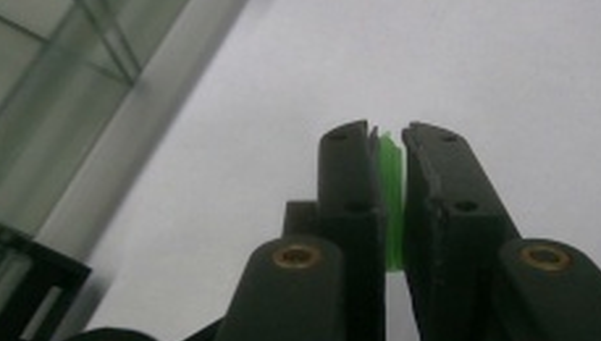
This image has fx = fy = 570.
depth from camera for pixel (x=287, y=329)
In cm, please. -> ~6.6 cm
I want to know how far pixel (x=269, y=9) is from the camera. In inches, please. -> ~6.4 in
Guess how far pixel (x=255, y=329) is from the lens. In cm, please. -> ~6.6 cm
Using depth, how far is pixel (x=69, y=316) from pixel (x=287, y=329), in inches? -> ~3.5 in
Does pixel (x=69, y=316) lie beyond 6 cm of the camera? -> Yes
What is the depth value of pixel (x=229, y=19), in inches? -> ~6.3 in
